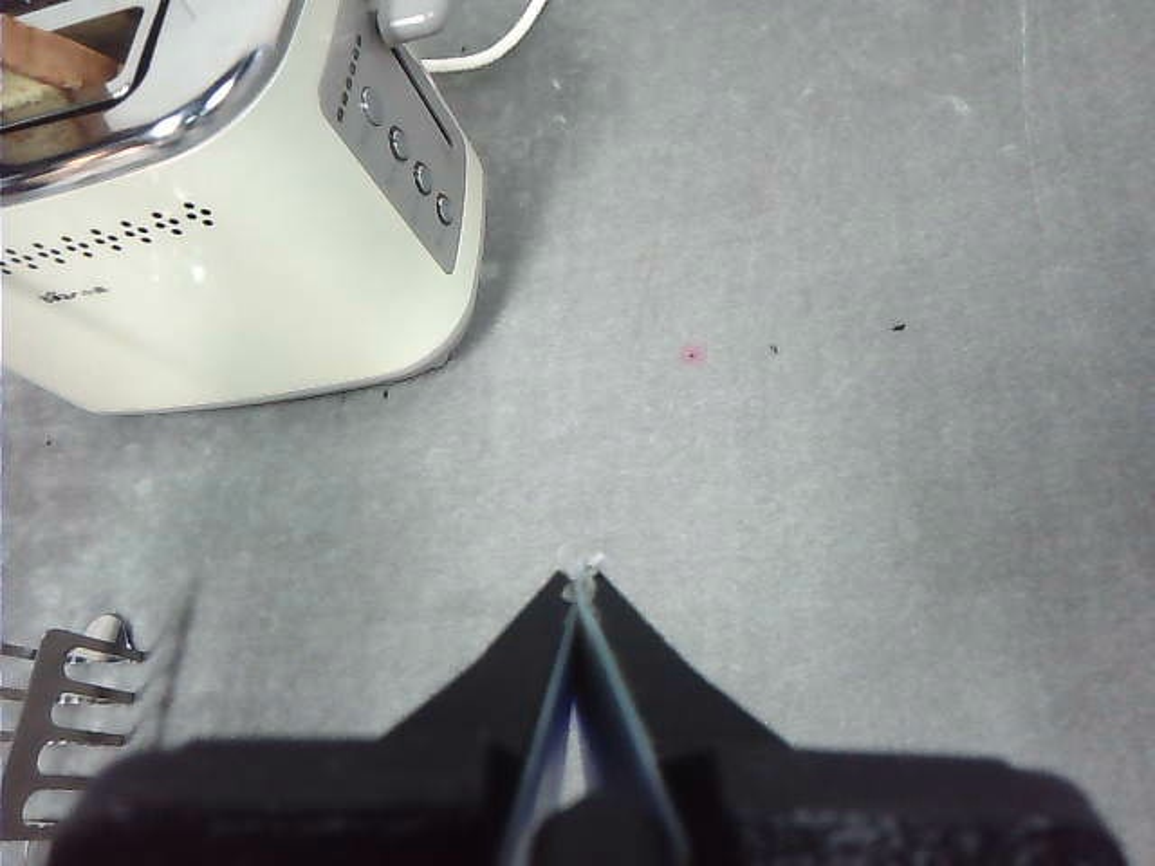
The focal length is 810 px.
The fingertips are 203 millimeters off the table.
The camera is 330 millimeters above the table.
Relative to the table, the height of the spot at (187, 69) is 183 millimeters.
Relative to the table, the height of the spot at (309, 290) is 95 millimeters.
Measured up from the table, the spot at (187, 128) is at 178 millimeters.
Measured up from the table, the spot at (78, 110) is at 185 millimeters.
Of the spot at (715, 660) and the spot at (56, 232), the spot at (56, 232) is higher.
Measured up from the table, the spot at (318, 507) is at 0 millimeters.
